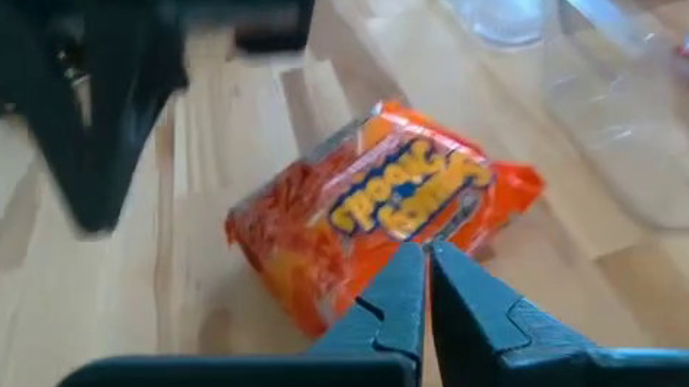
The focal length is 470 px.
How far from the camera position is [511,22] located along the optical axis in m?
0.40

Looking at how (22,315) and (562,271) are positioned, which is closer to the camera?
(562,271)

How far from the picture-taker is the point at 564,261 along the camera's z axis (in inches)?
9.46

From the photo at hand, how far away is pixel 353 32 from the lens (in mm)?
426

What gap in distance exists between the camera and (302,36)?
0.687 ft

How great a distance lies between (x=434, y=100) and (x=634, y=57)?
0.520ft

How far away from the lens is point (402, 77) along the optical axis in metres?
0.37

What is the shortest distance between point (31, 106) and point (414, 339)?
15.9 centimetres

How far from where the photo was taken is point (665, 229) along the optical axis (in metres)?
0.24

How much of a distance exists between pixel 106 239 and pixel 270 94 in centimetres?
16.0

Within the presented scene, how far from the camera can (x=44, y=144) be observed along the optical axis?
0.16 metres

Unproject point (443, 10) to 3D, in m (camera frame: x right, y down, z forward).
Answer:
(0.092, -0.170, 0.426)

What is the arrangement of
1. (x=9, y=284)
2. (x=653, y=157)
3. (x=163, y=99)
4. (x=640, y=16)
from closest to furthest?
(x=163, y=99)
(x=653, y=157)
(x=9, y=284)
(x=640, y=16)

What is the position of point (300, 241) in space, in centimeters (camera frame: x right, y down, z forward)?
(-2.0, 2.2, 22.6)

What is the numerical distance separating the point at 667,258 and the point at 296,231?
19.1 centimetres

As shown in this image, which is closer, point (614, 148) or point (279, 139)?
point (614, 148)

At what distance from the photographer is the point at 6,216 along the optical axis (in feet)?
1.12

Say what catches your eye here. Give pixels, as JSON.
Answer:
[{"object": "orange packet", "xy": [376, 207]}]
